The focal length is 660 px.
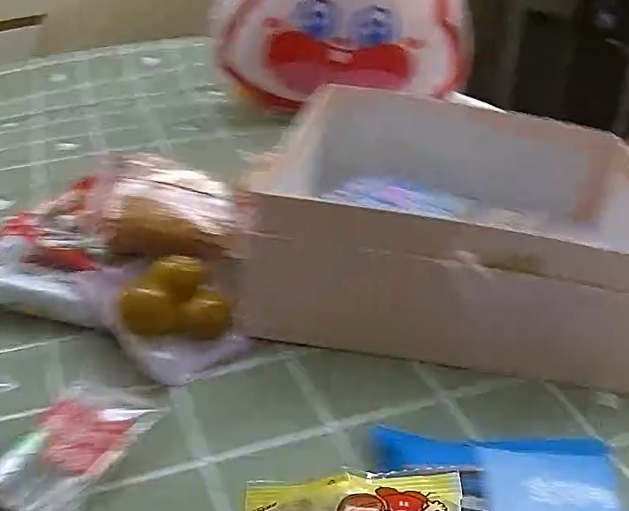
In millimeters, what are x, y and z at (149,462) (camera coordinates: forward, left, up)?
(222, 60, -72)

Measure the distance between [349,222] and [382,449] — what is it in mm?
87

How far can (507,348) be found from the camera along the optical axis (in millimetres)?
267

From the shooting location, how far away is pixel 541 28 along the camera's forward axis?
2219 mm

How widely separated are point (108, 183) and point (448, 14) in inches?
13.59

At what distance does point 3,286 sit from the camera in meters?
0.289

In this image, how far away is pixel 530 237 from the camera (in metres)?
0.244

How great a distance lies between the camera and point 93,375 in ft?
0.861

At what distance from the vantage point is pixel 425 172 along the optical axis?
43.0 cm

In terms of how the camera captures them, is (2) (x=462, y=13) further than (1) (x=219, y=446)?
Yes

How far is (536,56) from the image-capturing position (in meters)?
2.266

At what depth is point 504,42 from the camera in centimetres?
296.7

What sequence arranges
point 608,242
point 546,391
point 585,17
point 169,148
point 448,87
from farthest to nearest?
1. point 585,17
2. point 448,87
3. point 169,148
4. point 608,242
5. point 546,391

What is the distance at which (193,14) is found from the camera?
956mm

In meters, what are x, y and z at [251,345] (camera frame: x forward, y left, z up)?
(0.283, 0.027, -0.038)

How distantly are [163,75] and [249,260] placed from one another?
0.449m

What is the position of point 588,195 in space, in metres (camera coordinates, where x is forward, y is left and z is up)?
(0.416, -0.181, 0.046)

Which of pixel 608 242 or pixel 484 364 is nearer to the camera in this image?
pixel 484 364

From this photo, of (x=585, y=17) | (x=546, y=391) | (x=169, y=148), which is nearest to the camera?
(x=546, y=391)

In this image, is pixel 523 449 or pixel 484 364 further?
pixel 484 364

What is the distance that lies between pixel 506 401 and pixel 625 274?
7.2 centimetres

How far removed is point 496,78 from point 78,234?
3003 mm

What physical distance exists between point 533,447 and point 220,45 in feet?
1.417
